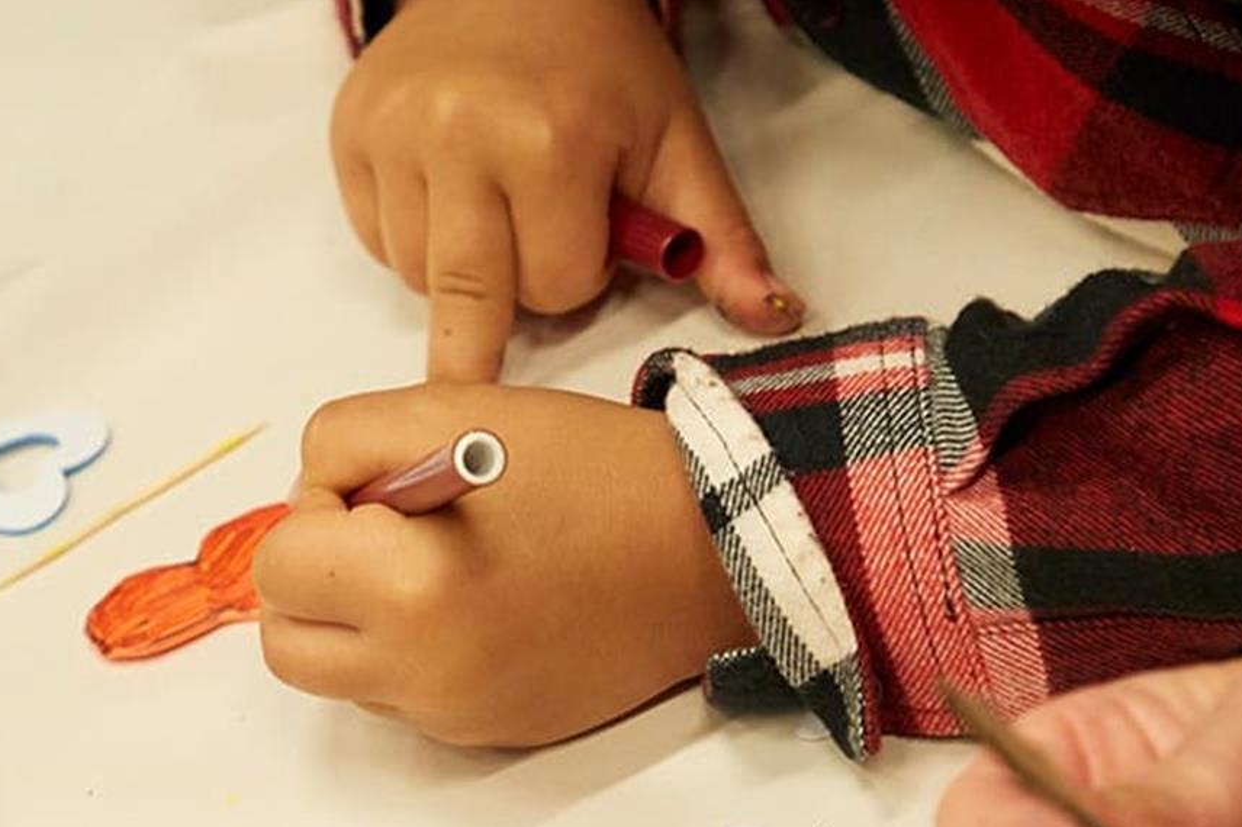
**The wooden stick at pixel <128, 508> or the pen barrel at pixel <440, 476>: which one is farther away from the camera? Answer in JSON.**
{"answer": "wooden stick"}

